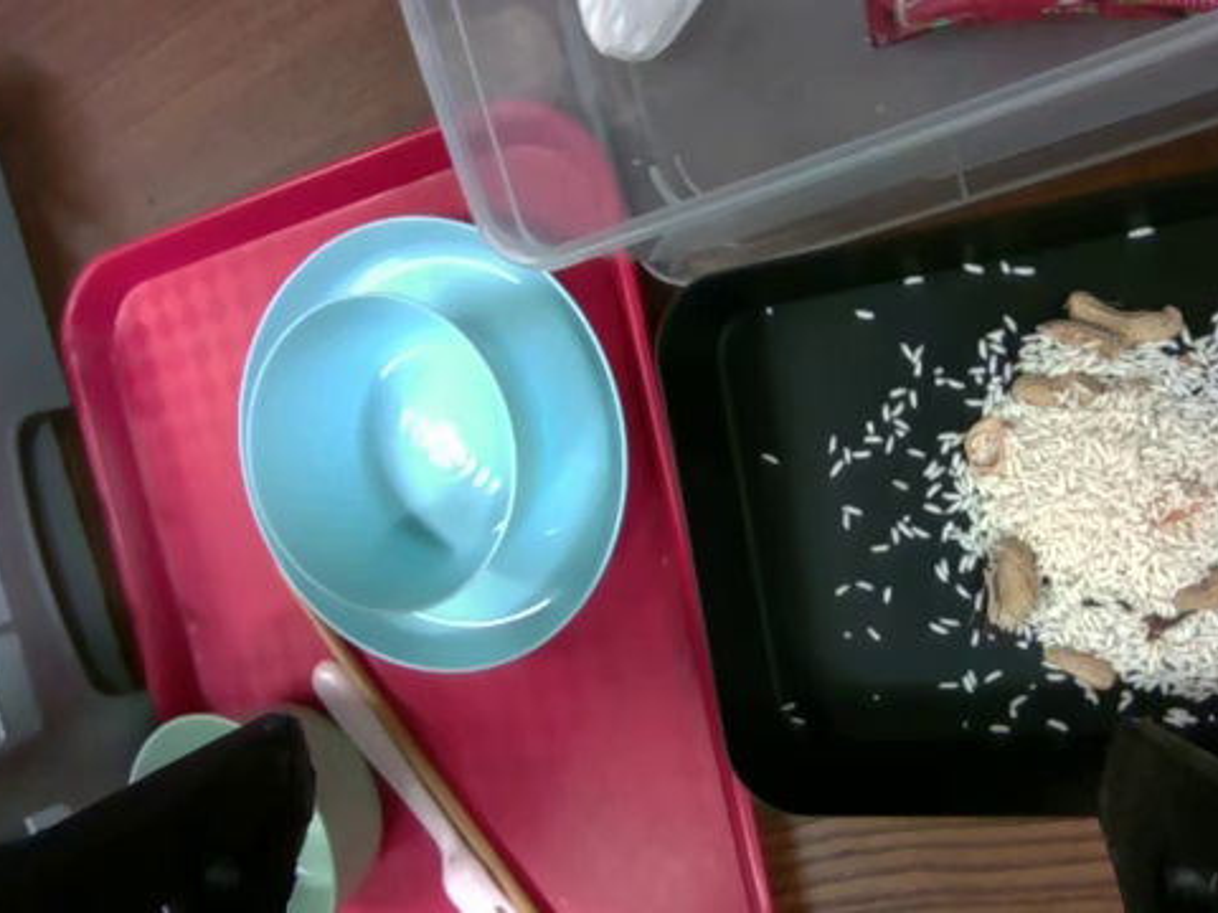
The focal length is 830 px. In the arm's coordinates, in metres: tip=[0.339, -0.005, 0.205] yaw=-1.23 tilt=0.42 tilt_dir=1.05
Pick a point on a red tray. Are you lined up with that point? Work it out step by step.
Red tray: pixel (569, 736)
Going straight down, the gripper lands at: (874, 490)
Offset right in the picture ~ -0.125 m
Offset up in the picture ~ -0.113 m
Picture right, in the arm's axes = (cos(yaw), sin(yaw)) = (cos(-1.23), sin(-1.23)) = (0.334, -0.942)
Picture up, in the arm's axes = (-sin(yaw), cos(yaw)) = (0.942, 0.334)
Move = offset right * picture right + offset up * picture up = -0.125 * (0.334, -0.942) + (-0.113) * (0.942, 0.334) = (-0.148, 0.080) m
New position = tip + move = (0.339, -0.005) + (-0.148, 0.080) = (0.191, 0.075) m
Distance to move = sqrt((-0.148)**2 + 0.080**2) = 0.168 m
Lined up (within 0.02 m)? 0.168 >= 0.02, so no
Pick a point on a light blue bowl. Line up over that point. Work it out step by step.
Light blue bowl: pixel (422, 262)
Going straight down, the gripper lands at: (874, 490)
Offset right in the picture ~ -0.181 m
Offset up in the picture ~ 0.085 m
Picture right, in the arm's axes = (cos(yaw), sin(yaw)) = (cos(-1.23), sin(-1.23)) = (0.334, -0.942)
Picture up, in the arm's axes = (-sin(yaw), cos(yaw)) = (0.942, 0.334)
Move = offset right * picture right + offset up * picture up = -0.181 * (0.334, -0.942) + 0.085 * (0.942, 0.334) = (0.020, 0.199) m
New position = tip + move = (0.339, -0.005) + (0.020, 0.199) = (0.359, 0.194) m
Distance to move = sqrt(0.020**2 + 0.199**2) = 0.200 m
Already lined up (within 0.02 m)? 0.200 >= 0.02, so no
